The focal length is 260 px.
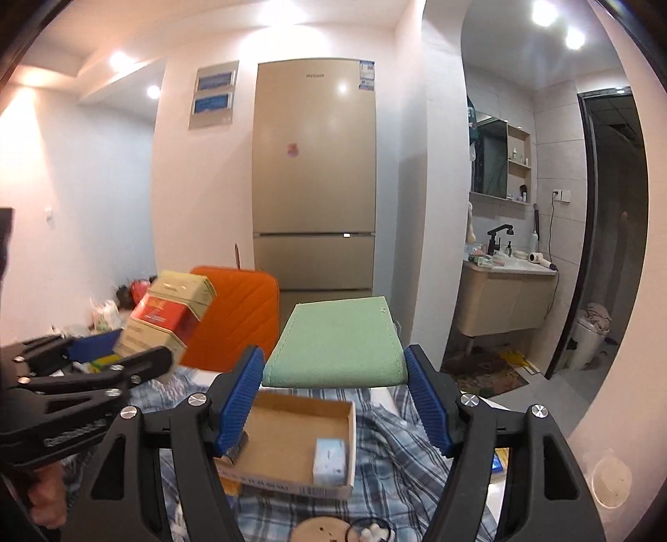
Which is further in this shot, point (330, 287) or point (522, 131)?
point (522, 131)

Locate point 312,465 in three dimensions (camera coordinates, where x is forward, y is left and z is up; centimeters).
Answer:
(31.2, 3.1, -27.6)

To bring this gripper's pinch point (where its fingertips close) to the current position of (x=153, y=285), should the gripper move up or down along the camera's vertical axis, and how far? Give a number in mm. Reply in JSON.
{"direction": "up", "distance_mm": 33}

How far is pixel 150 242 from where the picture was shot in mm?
2815

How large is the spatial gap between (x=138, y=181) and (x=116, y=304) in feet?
5.144

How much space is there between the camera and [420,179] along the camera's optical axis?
114.6 centimetres

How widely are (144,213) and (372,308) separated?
3.664m

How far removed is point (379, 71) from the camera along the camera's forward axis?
1.252m

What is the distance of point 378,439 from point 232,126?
5.630ft

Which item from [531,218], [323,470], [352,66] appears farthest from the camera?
[531,218]

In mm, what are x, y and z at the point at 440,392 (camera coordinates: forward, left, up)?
(72, -35, -36)

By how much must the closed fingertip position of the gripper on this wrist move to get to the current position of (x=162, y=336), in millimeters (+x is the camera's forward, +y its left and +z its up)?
(18, 120, -2)

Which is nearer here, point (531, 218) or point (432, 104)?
point (432, 104)

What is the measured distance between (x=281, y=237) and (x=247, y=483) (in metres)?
0.922

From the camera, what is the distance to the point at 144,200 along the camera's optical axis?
258.2cm

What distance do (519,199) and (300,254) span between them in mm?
1664

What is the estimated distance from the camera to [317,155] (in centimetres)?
95.0

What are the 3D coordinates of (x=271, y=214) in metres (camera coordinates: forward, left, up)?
(1.016, 0.257, 0.275)

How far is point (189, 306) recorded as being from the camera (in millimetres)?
167

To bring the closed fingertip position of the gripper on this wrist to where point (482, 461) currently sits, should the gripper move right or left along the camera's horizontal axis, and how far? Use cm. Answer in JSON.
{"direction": "right", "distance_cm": 3.5}

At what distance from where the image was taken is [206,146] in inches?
52.82

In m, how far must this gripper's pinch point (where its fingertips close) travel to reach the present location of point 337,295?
1.007

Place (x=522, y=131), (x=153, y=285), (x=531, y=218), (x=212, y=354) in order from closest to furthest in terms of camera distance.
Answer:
(x=153, y=285) < (x=212, y=354) < (x=522, y=131) < (x=531, y=218)

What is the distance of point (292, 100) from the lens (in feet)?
2.845

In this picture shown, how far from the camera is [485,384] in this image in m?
1.437

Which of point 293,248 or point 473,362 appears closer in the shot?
point 293,248

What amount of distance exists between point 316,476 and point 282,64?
1336 millimetres
